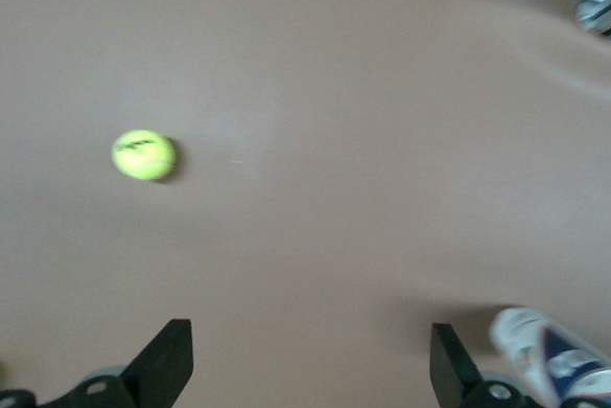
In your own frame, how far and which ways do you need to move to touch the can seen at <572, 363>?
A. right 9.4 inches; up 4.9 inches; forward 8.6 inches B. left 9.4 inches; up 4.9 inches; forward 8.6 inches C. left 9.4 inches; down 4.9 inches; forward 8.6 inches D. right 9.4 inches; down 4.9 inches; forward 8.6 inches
D.
